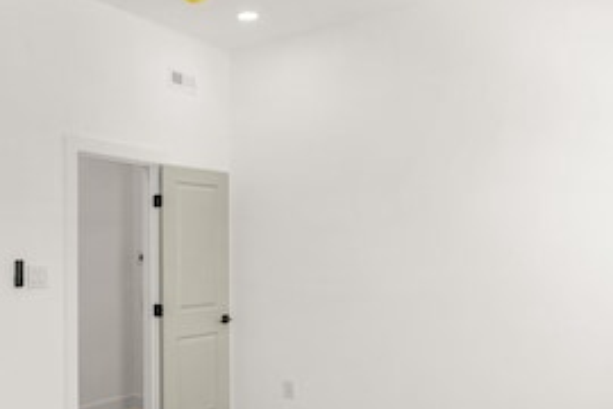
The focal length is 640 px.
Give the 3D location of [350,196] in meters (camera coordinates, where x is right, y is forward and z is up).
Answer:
(0.27, 4.57, 0.04)

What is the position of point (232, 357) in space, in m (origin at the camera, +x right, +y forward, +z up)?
(-0.60, 4.93, -1.21)

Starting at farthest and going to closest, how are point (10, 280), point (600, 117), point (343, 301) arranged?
point (343, 301), point (600, 117), point (10, 280)

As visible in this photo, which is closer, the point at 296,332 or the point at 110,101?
the point at 110,101

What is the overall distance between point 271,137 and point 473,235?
164 cm

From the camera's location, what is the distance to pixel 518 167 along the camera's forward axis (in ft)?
13.2

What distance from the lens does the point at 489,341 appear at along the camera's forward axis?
4.04m

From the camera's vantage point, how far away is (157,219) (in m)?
4.31

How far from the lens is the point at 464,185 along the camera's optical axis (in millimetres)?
4184

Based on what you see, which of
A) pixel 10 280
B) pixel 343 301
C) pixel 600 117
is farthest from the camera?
pixel 343 301

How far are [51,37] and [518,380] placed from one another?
3.36 meters

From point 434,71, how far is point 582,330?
5.76ft

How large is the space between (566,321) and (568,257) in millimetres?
352

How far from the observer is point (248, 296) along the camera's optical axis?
16.1 ft

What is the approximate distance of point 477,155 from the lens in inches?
163

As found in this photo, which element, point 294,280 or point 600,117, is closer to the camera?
point 600,117

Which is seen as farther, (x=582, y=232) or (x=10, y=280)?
(x=582, y=232)

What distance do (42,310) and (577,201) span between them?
302 cm

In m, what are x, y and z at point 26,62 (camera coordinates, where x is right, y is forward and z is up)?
(-1.57, 3.41, 0.79)

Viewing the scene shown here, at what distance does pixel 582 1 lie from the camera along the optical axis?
3916mm

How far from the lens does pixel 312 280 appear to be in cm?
467

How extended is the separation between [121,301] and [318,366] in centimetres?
210

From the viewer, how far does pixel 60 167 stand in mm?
3549
